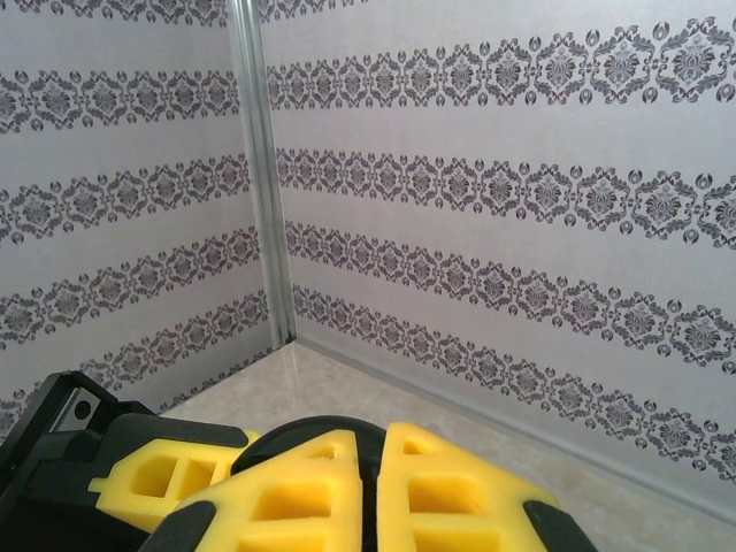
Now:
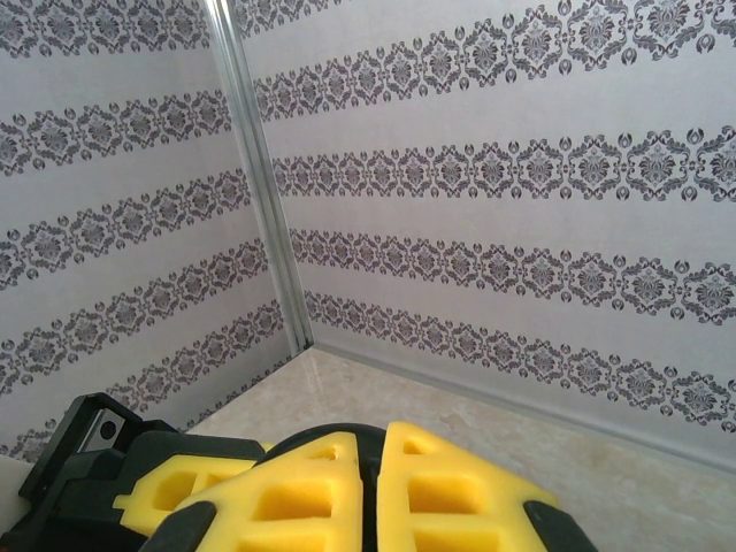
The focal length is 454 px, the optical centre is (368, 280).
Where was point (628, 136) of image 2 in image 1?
[639, 172]
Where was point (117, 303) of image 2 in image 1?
[103, 277]
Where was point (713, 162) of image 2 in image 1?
[718, 209]
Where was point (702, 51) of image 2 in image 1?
[721, 100]
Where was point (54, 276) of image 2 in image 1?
[40, 243]
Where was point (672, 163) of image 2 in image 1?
[678, 205]
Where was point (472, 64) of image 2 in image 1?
[493, 81]
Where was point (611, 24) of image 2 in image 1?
[636, 61]
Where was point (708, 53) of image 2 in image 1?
[727, 103]
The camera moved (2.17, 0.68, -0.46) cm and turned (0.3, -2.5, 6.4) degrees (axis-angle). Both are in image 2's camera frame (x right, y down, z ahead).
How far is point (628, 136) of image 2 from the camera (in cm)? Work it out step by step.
Same point in image 1: (639, 172)
Lens distortion: small
Without the rotation = (639, 172) rotated by (-0.3, 2.5, -6.4) degrees = (652, 140)
Parallax in x = 652 - 628 = 24 px
Pixels from centre = 652 - 368 = 284 px
Depth = (focal length * move right - pixels from centre * move ahead) / parallax = (454 * 2.17 - 284 * (-0.46)) / 24 = (985.18 - (-130.64)) / 24 = 1115.82 / 24 = 46.5 cm
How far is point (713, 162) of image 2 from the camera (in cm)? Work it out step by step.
Same point in image 1: (718, 209)
Lens distortion: small
Without the rotation = (718, 209) rotated by (-0.3, 2.5, -6.4) degrees = (740, 168)
Parallax in x = 740 - 713 = 27 px
Pixels from centre = 740 - 368 = 372 px
Depth = (focal length * move right - pixels from centre * move ahead) / parallax = (454 * 2.17 - 372 * (-0.46)) / 27 = (985.18 - (-171.12)) / 27 = 1156.3 / 27 = 42.8 cm
